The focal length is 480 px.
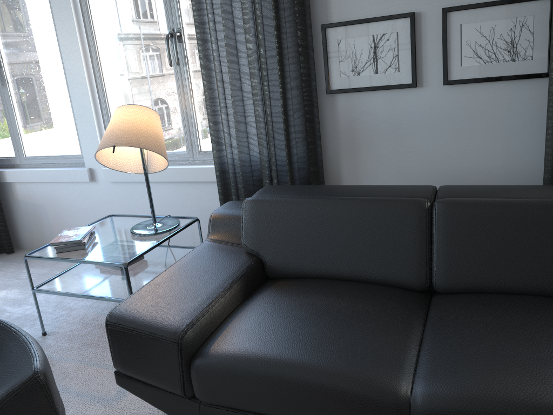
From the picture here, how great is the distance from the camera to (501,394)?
1090mm

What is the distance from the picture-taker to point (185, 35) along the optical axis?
2.62 metres

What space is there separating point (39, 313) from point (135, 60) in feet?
4.83

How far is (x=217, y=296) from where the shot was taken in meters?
1.61

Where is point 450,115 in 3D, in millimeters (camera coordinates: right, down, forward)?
(790, -328, 2170)

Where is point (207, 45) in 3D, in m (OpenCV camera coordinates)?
(-0.35, -0.72, 2.42)

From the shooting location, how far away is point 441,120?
2.19m

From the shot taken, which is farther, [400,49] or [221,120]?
[221,120]

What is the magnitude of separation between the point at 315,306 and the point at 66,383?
1.08m

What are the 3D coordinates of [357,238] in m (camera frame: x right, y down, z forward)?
(0.29, 0.18, 1.73)

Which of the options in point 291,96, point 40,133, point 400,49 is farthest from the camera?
point 40,133

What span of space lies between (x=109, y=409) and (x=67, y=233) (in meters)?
0.90

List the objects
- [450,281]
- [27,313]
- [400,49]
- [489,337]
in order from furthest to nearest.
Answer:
[27,313], [400,49], [450,281], [489,337]

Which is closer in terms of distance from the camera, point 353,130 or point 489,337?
point 489,337

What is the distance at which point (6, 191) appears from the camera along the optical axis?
3444 mm

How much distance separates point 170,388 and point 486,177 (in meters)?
1.61

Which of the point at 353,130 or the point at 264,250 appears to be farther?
the point at 353,130

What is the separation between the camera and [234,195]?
102 inches

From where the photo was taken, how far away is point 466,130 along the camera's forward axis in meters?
2.16

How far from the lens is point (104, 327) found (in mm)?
2294

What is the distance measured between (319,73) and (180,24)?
0.84 m

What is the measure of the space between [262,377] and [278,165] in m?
1.28

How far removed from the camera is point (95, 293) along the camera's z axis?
211cm
